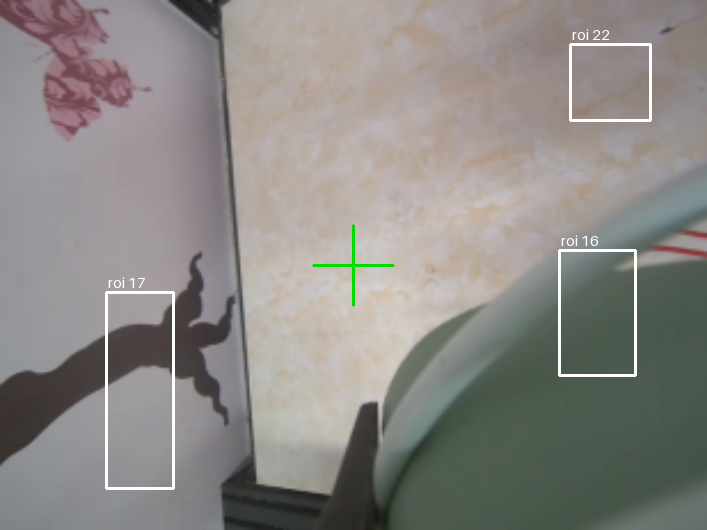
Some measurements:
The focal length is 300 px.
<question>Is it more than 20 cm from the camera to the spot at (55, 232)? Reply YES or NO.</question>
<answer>YES</answer>
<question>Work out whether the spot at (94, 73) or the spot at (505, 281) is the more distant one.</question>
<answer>The spot at (94, 73)</answer>
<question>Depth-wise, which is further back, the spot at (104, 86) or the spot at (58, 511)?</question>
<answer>The spot at (104, 86)</answer>
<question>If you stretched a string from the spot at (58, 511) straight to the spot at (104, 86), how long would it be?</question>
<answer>~45.1 cm</answer>
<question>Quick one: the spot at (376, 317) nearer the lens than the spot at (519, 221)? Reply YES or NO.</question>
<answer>NO</answer>
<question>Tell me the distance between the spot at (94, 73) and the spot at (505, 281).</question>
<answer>~55.1 cm</answer>
